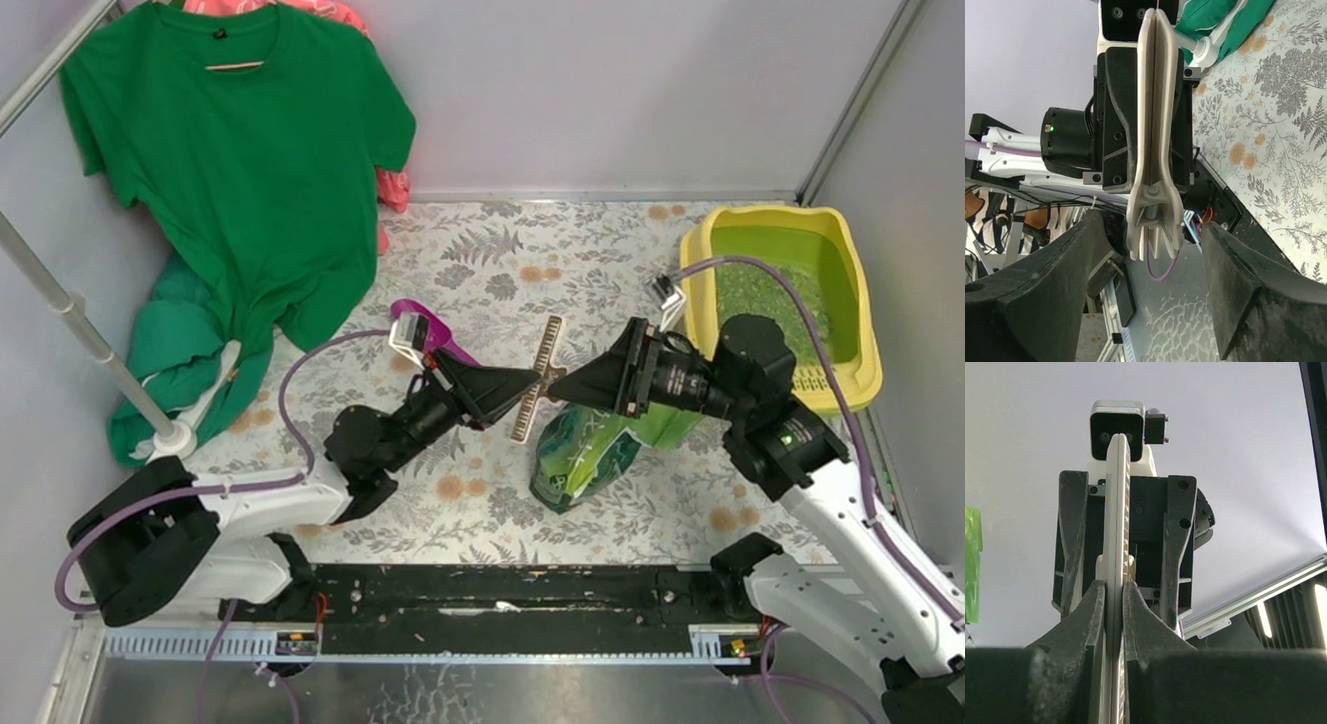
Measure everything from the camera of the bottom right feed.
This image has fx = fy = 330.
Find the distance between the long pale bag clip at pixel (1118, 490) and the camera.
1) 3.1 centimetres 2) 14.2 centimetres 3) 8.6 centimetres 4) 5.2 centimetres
2

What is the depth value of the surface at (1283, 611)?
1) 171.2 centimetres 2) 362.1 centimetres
2

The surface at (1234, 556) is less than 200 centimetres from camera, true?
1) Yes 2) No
1

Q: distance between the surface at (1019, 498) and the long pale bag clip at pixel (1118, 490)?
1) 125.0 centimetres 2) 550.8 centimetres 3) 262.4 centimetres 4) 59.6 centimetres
4

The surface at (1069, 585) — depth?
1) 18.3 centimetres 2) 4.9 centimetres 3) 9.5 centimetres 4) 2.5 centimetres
1

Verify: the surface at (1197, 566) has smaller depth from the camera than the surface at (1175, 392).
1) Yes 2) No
2

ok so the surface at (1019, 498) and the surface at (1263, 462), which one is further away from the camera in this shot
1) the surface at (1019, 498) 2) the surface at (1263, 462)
2

